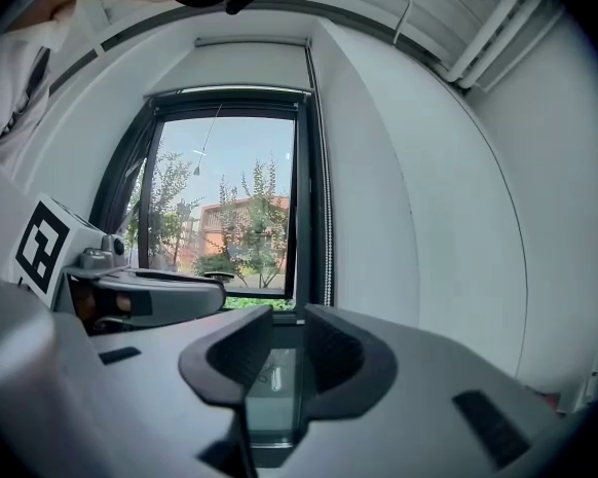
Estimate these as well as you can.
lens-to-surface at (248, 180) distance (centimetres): 56.6
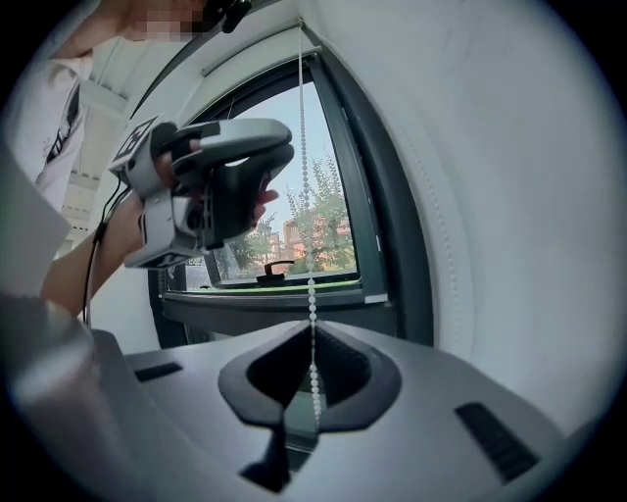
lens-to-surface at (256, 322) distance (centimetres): 26.5
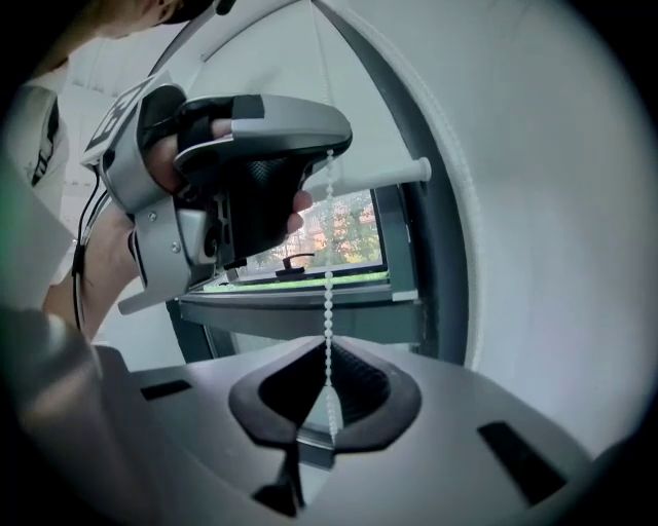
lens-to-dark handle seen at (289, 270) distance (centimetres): 51.6
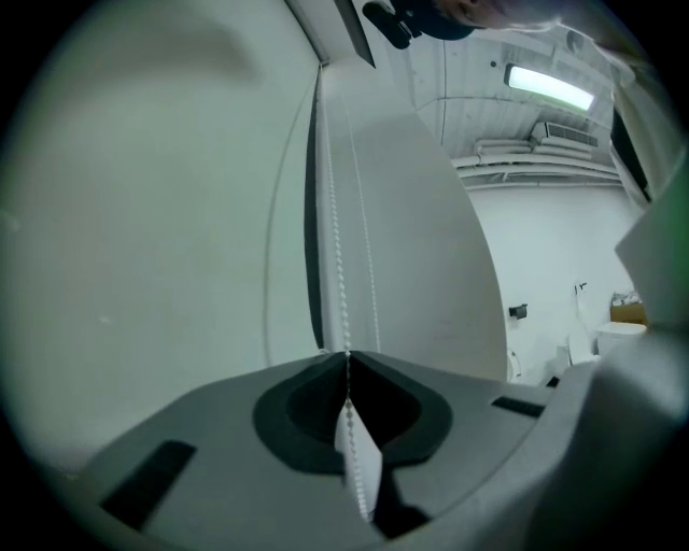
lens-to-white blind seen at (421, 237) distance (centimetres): 19.1
